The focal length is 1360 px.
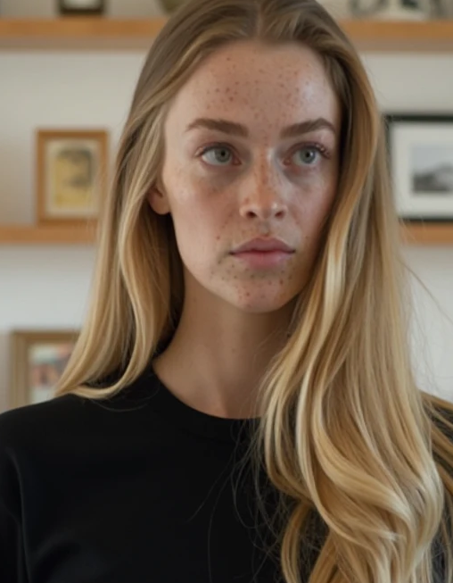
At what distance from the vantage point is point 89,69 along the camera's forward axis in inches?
127

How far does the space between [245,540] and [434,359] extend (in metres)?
2.13

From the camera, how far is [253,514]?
1.19m

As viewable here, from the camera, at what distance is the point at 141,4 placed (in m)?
3.26

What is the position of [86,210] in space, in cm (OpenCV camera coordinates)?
(-32, -19, 313)

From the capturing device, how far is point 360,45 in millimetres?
3163

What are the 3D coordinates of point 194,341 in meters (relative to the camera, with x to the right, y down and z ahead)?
(-0.03, 0.05, 1.29)

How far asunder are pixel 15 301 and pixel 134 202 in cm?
196

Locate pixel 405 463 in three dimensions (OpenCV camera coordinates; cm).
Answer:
(16, 15, 119)

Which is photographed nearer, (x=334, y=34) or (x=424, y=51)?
(x=334, y=34)

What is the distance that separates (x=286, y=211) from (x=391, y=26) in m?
1.98

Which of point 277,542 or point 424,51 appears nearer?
point 277,542

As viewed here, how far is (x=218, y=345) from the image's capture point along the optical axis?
1279 mm

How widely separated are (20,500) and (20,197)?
210cm

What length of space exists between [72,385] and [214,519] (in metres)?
0.22

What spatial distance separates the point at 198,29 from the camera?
124cm

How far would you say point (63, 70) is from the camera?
3.23 metres

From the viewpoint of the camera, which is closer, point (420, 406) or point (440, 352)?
point (420, 406)

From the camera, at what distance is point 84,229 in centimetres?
308

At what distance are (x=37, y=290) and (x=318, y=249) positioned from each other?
2.08 metres

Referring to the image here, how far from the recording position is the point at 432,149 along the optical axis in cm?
323
